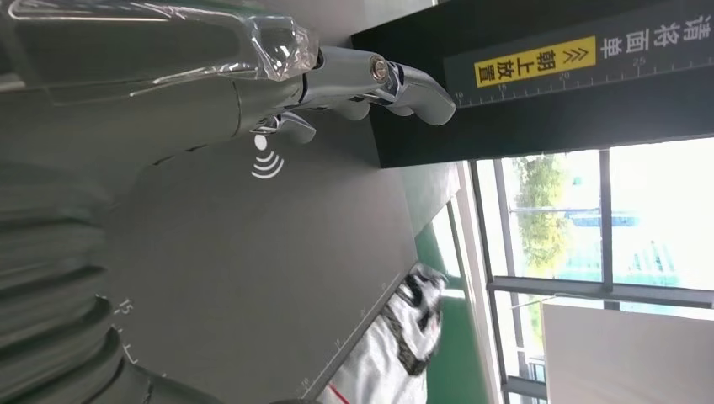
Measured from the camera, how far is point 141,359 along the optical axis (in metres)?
0.183
